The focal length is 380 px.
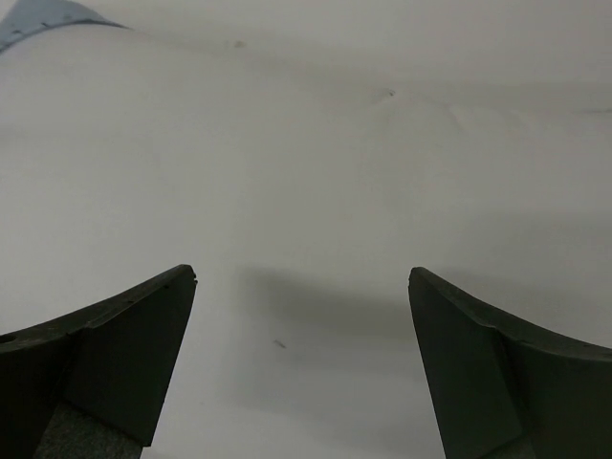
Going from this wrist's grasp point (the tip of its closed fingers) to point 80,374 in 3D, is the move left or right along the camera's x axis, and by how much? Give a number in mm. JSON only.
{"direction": "left", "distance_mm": 44}

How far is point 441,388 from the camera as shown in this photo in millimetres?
112

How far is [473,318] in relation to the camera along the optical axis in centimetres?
9.1

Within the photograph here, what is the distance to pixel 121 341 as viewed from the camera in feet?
0.312

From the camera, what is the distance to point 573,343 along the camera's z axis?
77mm

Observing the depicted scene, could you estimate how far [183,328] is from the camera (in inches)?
5.43

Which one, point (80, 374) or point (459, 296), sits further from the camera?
point (459, 296)

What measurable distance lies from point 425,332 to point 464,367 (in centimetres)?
3.4

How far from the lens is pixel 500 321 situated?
9.0 cm

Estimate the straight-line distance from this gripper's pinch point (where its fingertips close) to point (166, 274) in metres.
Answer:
0.049

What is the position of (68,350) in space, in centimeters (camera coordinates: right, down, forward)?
(-5.0, 2.5, 7.5)

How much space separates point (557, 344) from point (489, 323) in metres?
0.016

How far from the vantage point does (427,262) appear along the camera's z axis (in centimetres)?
21.0

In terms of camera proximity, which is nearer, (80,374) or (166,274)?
(80,374)

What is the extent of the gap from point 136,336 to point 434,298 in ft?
0.292

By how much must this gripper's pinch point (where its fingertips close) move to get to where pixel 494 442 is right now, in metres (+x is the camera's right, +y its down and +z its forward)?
(0.045, 0.027, -0.070)

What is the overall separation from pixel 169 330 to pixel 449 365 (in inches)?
3.52

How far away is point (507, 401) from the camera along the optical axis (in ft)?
0.242

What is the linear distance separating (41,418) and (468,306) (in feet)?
0.321

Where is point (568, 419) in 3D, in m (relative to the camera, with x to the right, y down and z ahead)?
(0.040, 0.030, 0.058)

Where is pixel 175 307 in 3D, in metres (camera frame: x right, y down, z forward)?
(-0.049, 0.028, 0.131)

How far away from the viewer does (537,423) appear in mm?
64

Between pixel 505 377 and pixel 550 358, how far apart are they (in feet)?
0.050
